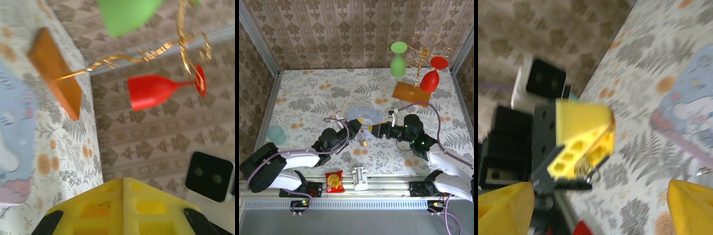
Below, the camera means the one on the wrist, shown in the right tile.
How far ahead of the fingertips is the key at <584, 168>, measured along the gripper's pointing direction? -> 0.047 meters
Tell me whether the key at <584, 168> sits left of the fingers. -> yes
